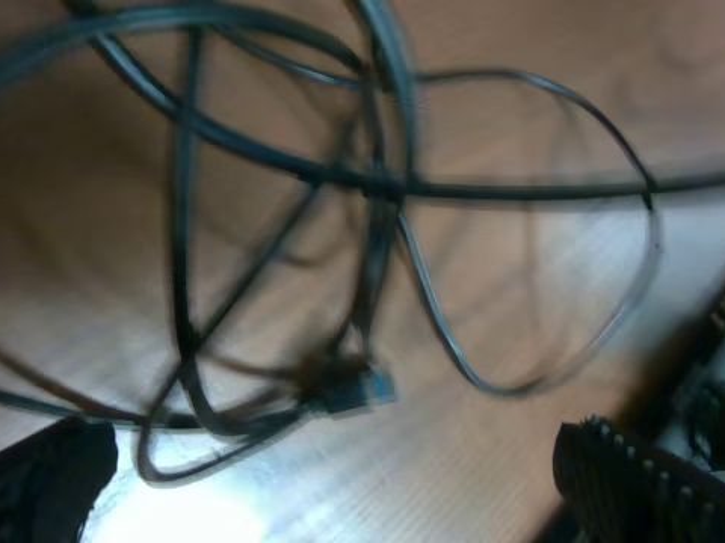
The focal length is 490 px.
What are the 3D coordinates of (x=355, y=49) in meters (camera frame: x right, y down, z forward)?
(-0.004, -0.108, 0.237)

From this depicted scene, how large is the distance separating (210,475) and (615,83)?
1.175 ft

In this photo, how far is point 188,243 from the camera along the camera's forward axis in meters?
0.19

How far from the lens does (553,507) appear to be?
308mm

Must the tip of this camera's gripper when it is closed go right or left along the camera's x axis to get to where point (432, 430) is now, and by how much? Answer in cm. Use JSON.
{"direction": "right", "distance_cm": 4.2}

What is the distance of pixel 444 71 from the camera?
26.7cm

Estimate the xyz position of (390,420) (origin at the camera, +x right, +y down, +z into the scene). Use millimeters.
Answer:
(14, 74, 244)

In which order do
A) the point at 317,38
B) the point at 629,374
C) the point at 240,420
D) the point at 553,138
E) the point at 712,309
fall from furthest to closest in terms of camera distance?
the point at 712,309
the point at 629,374
the point at 553,138
the point at 317,38
the point at 240,420

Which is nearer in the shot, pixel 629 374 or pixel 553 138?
pixel 553 138

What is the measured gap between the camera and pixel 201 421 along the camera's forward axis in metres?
0.20

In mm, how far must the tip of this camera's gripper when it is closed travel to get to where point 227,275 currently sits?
122

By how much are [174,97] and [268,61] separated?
0.156 ft

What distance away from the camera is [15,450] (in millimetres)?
73

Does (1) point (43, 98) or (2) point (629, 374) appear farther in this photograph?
(2) point (629, 374)

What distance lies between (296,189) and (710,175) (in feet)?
1.25

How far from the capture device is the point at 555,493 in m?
0.31

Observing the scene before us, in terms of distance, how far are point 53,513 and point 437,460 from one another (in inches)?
8.26

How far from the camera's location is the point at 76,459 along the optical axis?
8.7 centimetres

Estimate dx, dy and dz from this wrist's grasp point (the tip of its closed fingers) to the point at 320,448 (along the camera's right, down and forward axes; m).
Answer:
(-0.013, 0.047, 0.128)

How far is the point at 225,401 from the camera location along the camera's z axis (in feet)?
0.66

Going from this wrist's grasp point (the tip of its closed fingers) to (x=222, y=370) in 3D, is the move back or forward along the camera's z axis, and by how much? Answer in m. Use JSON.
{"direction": "forward", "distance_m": 0.105}

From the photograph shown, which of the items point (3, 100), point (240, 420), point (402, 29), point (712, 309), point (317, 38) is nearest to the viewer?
point (3, 100)

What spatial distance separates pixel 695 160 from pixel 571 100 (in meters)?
0.16

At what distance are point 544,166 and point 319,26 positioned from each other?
16.3 centimetres

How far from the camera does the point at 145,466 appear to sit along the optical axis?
0.18 m

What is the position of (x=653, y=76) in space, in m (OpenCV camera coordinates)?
(0.219, -0.148, 0.379)

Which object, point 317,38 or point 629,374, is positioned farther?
point 629,374
